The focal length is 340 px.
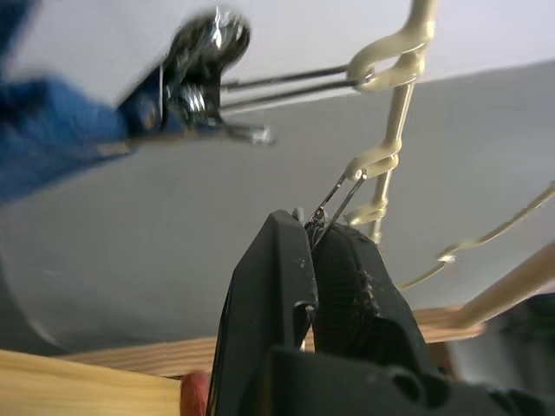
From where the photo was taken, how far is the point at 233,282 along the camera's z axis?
0.073m

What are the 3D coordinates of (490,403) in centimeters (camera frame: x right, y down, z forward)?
(3.2, 3.0, 5.1)

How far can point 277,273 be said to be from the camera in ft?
0.217

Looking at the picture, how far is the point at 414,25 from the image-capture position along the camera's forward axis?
11.5 centimetres

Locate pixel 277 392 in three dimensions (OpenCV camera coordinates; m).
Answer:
(0.000, 0.025, 0.046)

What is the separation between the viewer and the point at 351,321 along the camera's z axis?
0.067 metres

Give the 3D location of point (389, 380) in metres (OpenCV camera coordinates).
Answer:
(0.016, 0.025, 0.049)

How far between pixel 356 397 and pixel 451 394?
0.052ft

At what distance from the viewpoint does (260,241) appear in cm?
7.9

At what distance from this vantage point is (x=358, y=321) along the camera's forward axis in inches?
2.56

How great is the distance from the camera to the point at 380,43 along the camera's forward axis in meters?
0.122

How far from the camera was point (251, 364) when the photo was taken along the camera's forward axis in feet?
0.201

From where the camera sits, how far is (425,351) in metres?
0.061
